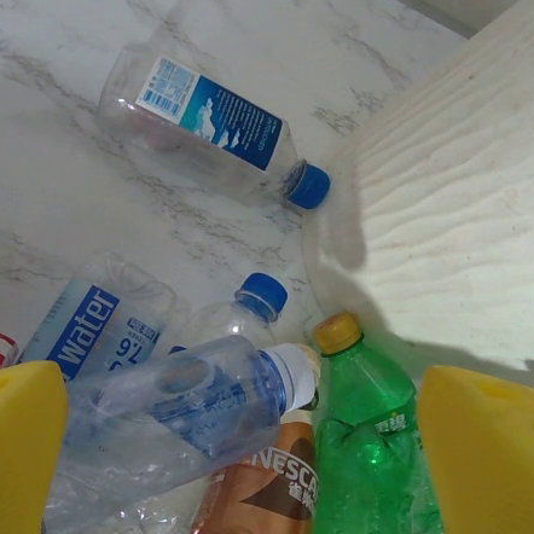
<question>A cursor meant for the small bottle seen at (162, 110) was placed on the white cap seen at (294, 367) by mistake. Which direction, as seen in this photo, corrects it: left or right?</question>
<answer>left</answer>
<question>To crop this photo so the small bottle seen at (162, 110) stays in but the white cap seen at (294, 367) is cut off, which side should I trim from, right or left?</question>
<answer>right</answer>
<question>Suppose the green bottle seen at (372, 468) and a cup placed at the exact middle of the image trade positions. Which way does the cup travel, right or left?</question>
<answer>right</answer>
